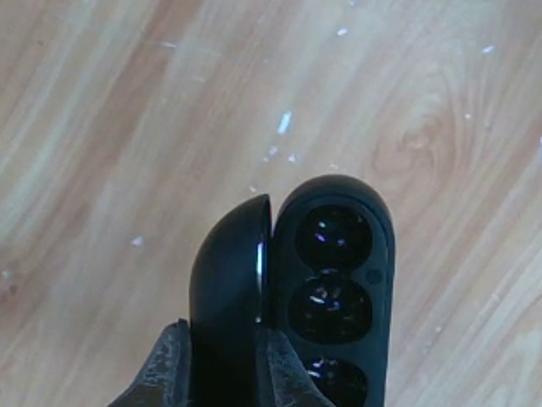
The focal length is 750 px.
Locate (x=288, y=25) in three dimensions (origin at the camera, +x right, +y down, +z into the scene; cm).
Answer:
(0.6, -6.4, 27.6)

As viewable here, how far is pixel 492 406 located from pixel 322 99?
0.140 metres

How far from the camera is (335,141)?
282 millimetres

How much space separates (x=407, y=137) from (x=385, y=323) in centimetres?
14.8

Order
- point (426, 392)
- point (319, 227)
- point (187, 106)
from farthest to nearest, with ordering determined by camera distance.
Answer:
point (426, 392) → point (187, 106) → point (319, 227)

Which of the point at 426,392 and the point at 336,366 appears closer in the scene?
the point at 336,366

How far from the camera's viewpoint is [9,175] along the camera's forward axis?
0.273 meters

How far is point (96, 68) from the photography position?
271 mm

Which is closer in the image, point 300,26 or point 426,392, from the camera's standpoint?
point 300,26

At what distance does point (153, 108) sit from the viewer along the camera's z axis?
10.81 inches

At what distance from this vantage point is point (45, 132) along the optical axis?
0.272m

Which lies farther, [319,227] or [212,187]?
[212,187]

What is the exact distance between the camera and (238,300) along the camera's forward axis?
0.425 feet

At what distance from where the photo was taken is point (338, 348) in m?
0.146

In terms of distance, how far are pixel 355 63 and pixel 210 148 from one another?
0.061 metres

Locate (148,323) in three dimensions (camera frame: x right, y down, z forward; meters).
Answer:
(-0.047, 0.046, 0.284)

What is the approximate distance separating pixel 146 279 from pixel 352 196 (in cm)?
15.6

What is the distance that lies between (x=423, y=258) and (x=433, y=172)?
0.109 feet

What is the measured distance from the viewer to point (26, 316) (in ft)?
0.916

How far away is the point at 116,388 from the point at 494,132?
0.570 feet

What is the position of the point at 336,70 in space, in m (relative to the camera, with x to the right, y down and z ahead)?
(0.024, -0.048, 0.279)

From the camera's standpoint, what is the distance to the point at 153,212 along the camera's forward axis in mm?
279

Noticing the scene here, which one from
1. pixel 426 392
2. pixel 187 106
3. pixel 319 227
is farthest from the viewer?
pixel 426 392
